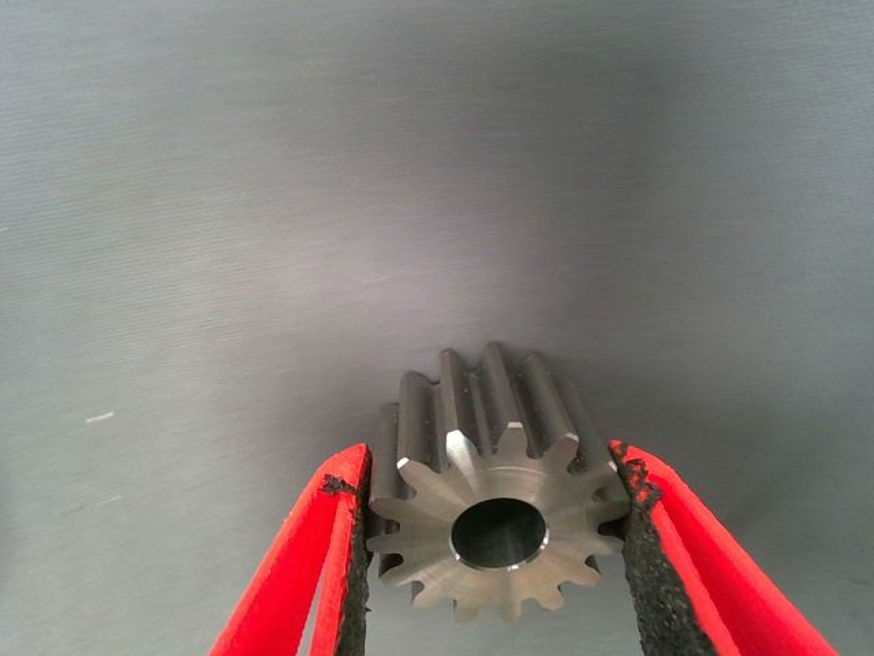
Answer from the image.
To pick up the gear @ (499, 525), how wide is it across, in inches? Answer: 1.5 inches
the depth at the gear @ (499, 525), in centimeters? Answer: 8.9 centimeters
